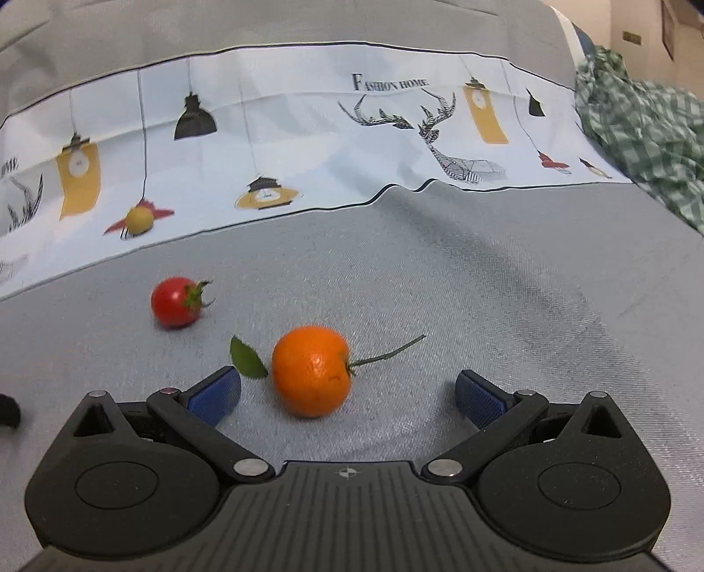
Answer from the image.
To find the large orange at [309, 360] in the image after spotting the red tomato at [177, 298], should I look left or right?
right
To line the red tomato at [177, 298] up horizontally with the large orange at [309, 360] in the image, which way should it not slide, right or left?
left
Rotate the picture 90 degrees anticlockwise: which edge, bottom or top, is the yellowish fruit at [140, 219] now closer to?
bottom
